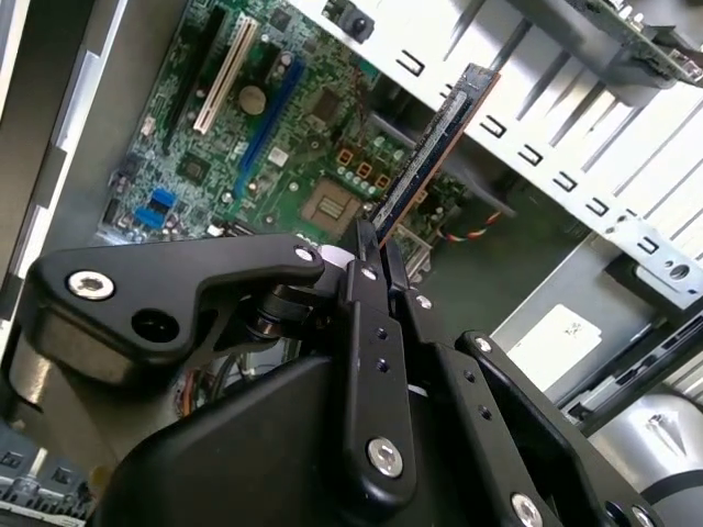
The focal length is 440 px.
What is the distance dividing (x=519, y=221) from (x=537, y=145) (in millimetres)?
107

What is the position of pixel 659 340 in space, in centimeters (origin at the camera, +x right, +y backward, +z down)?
(17.9, -24.9, 4.5)

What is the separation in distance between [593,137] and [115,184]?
39.2 centimetres

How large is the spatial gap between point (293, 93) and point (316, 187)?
74mm

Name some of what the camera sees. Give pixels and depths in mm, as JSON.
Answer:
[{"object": "narrow strip", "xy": [439, 138], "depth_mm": 137}]

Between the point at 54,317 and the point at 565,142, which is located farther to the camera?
the point at 565,142

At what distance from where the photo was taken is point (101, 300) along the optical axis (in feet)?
0.21

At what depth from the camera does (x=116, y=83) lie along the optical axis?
0.857ft

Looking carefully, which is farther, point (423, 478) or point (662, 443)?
point (662, 443)

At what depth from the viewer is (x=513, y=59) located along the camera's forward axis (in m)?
0.33

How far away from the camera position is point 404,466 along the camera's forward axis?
6.4cm

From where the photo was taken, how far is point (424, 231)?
0.38 metres

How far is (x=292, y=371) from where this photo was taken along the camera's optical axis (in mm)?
80

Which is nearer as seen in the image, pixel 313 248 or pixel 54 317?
pixel 54 317

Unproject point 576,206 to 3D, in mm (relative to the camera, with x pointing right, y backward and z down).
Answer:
(105, -201, -26)

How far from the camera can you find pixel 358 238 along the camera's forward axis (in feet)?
0.46

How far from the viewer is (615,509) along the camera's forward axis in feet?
0.26

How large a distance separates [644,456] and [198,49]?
1.922 feet
